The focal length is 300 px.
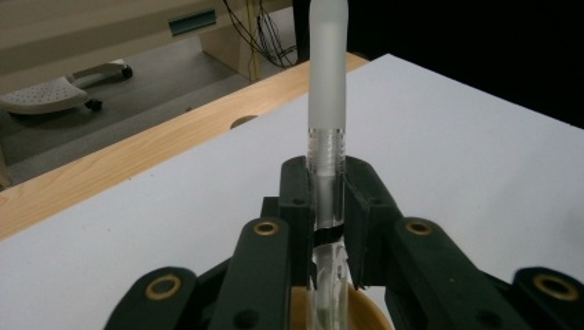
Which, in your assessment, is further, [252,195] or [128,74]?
[128,74]

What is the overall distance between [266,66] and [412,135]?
4.735 feet

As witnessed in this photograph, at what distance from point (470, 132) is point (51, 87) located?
1751mm

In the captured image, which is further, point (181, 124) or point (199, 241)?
point (181, 124)

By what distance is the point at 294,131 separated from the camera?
1.097 feet

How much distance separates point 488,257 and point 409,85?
0.250 meters

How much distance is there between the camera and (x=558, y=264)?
0.215 meters

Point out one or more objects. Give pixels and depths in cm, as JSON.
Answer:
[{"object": "tube", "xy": [327, 129], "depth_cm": 9.4}]

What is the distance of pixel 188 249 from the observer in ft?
0.755

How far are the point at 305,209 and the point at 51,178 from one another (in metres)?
0.353

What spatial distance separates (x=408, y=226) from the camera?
7.1 centimetres

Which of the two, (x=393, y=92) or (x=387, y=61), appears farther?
(x=387, y=61)

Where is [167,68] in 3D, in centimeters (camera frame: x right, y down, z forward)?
(-74.2, -57.8, 177.9)

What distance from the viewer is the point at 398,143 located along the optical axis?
0.316 meters

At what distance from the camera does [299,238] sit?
7.6 cm

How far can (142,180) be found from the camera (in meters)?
0.282

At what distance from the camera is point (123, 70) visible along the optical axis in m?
1.664

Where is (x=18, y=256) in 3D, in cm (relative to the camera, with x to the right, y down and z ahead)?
(-21.0, 7.1, 22.8)
